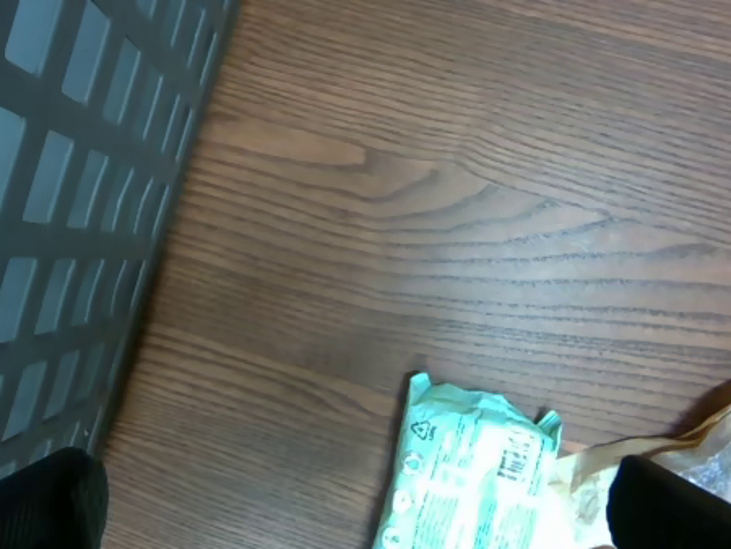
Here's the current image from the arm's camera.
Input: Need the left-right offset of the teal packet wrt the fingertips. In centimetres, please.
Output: right by 6.2 cm
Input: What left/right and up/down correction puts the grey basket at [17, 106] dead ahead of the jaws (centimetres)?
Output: left by 8.2 cm, up by 5.7 cm
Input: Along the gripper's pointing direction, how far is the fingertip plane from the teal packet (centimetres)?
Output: about 12.6 cm
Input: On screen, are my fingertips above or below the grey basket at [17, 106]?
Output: below
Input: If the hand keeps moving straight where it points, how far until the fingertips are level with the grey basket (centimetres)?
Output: about 6.6 cm
